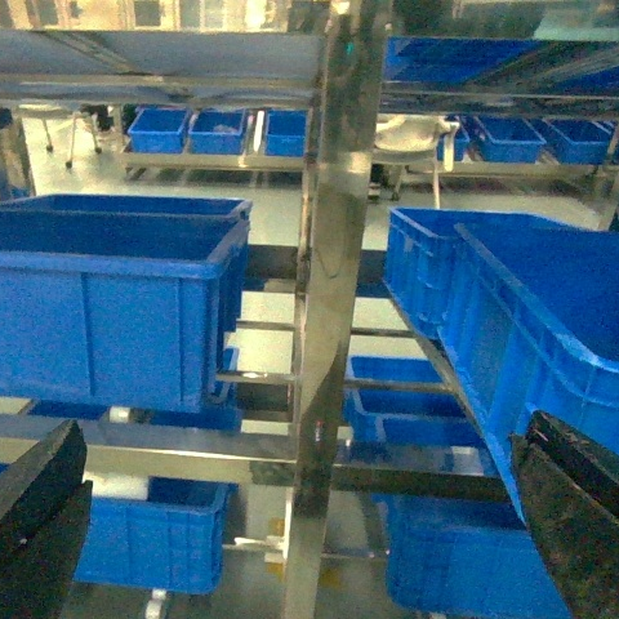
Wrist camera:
jaw tips to the rack post at pixel 332,324 forward along the approach axis: 29.6 centimetres
lateral gap from the fingertips to the rack post at pixel 332,324: Right by 5.3 centimetres
